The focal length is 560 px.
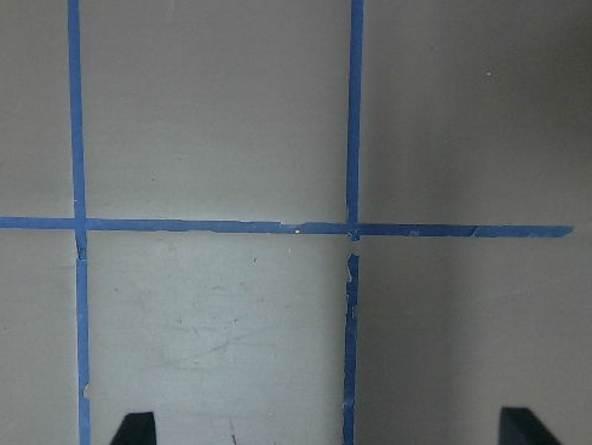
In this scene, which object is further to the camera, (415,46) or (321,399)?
(321,399)

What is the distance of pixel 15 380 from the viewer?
0.51m

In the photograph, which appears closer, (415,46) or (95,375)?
(415,46)

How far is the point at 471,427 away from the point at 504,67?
1.026 feet

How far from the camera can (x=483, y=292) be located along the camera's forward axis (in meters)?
0.49

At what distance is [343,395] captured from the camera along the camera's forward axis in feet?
1.65

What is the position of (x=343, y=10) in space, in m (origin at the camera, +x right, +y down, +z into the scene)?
(0.039, -0.176, 0.468)

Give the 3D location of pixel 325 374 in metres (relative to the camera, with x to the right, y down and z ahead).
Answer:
(0.026, 0.135, 0.502)

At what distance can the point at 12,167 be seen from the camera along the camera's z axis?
0.49 meters

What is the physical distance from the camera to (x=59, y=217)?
492 millimetres

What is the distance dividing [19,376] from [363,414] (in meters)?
0.32

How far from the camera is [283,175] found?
0.48 m

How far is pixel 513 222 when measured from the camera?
484 mm

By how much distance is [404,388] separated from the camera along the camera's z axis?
0.50 meters

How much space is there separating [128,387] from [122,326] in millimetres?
57

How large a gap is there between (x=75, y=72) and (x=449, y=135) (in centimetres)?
32.4

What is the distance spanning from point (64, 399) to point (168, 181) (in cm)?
22.4

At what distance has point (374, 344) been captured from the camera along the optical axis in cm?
49.8

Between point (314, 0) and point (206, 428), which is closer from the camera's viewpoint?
point (314, 0)

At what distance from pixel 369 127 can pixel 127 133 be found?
208 millimetres

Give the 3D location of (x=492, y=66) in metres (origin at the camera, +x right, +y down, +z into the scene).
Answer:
(0.162, -0.129, 0.470)
